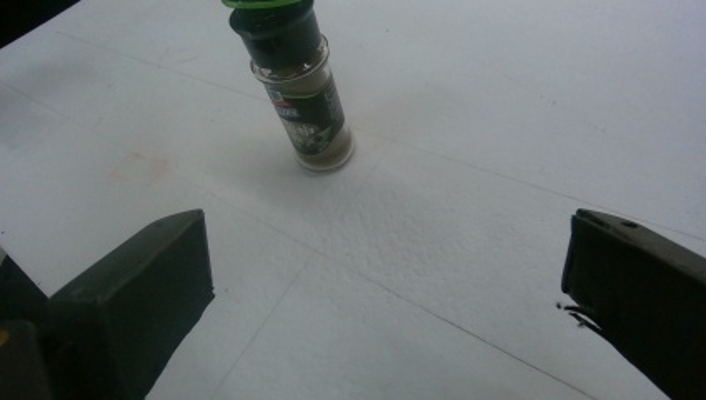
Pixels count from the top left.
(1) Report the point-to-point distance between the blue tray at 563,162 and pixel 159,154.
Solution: Blue tray not visible.
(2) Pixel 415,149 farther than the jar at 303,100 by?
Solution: ~4.7 cm.
